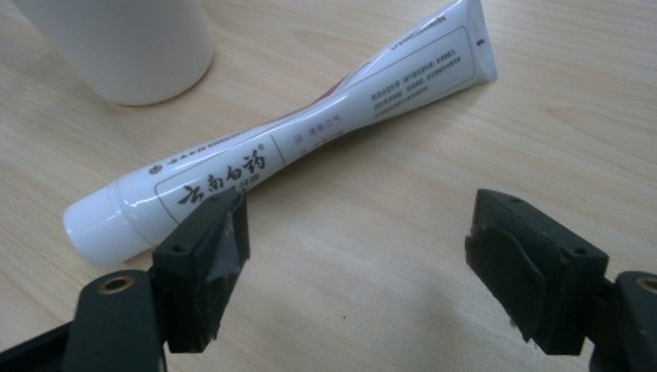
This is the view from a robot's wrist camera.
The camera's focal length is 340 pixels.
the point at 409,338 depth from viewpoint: 115 millimeters
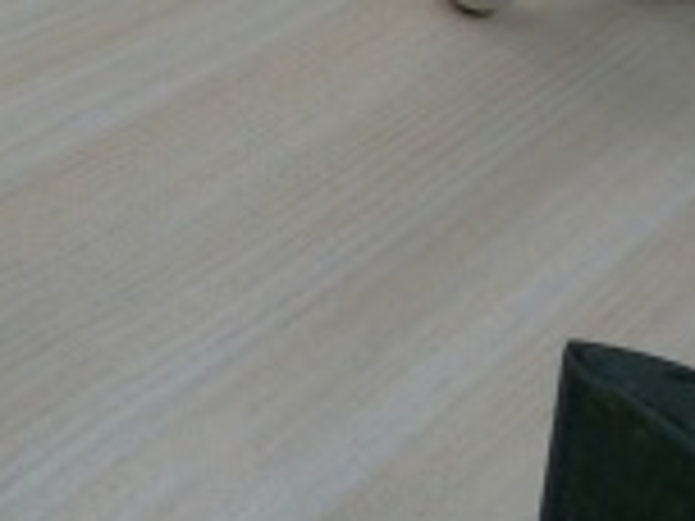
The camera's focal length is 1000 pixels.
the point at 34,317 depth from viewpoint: 155 millimeters
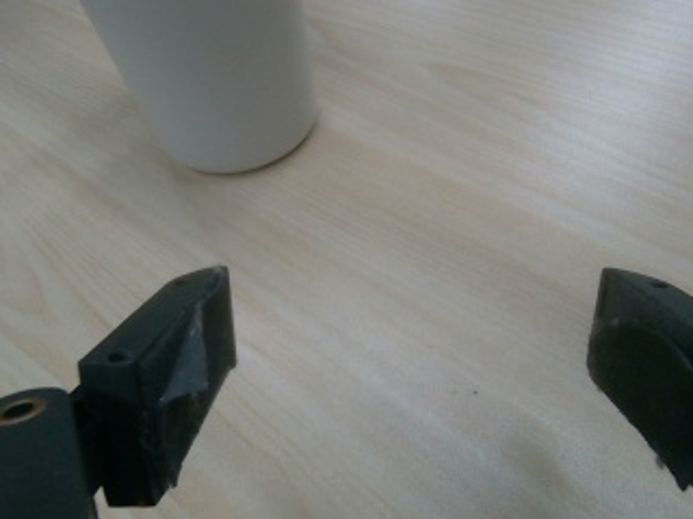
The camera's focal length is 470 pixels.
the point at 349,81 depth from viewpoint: 226 millimeters
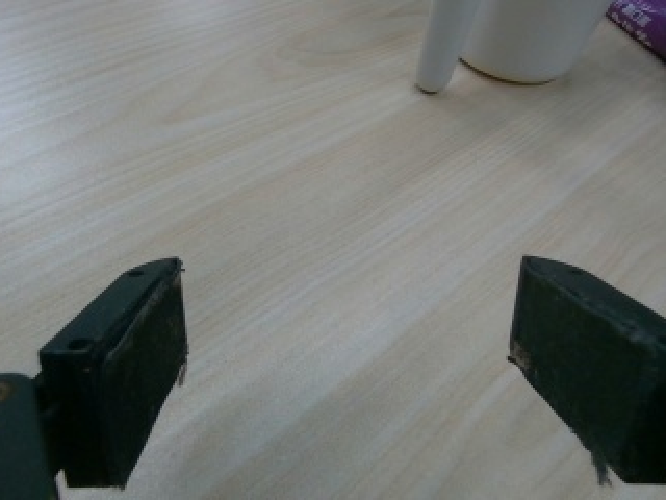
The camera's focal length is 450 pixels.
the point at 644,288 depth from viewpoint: 168 millimeters
